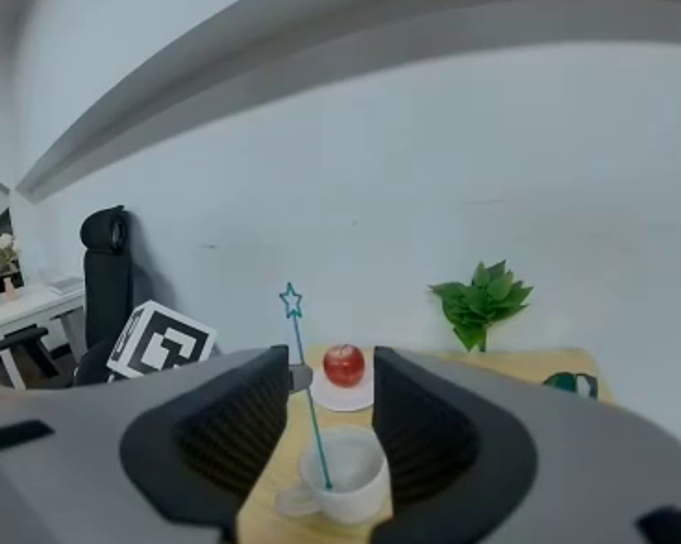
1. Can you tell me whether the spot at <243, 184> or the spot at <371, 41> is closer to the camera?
The spot at <371, 41>
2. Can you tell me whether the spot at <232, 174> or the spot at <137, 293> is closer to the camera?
The spot at <232, 174>
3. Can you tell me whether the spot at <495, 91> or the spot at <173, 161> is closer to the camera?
The spot at <495, 91>
